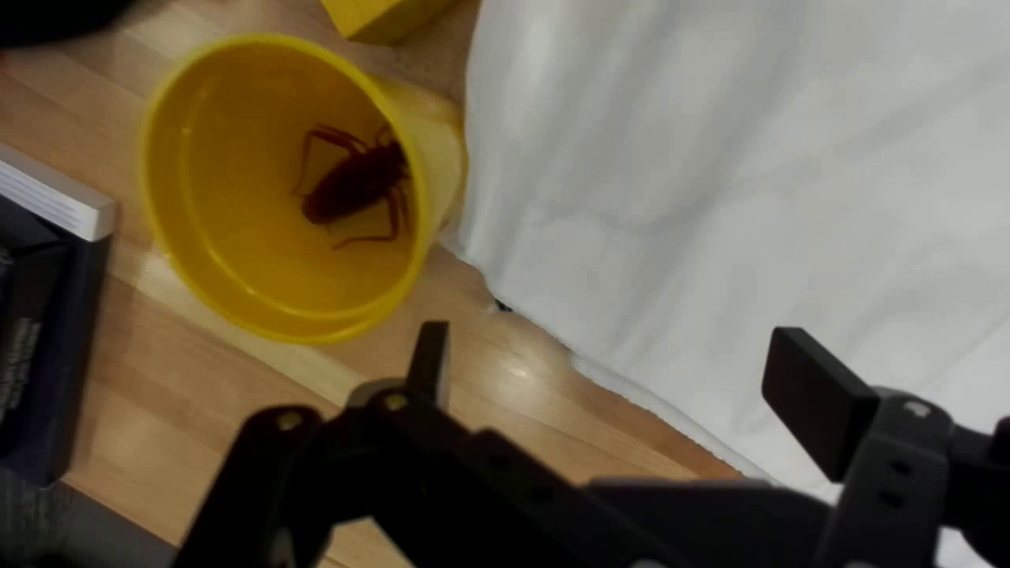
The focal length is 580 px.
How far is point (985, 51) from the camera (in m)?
0.227
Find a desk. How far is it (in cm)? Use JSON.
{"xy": [512, 395], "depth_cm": 31.6}
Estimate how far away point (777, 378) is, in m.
0.155
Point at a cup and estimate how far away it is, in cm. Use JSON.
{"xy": [260, 248], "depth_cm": 20.8}
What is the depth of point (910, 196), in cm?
24.7
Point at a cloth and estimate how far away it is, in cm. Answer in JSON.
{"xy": [710, 197], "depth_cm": 25.8}
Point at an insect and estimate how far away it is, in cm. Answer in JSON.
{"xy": [353, 187], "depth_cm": 24.8}
